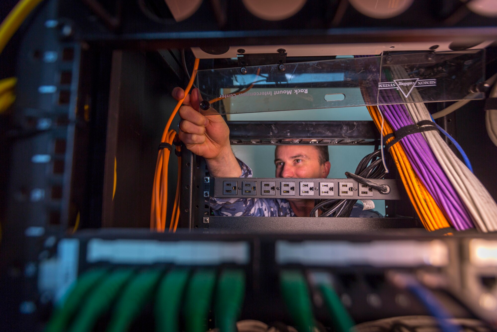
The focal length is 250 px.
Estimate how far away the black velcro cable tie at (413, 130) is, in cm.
62.6
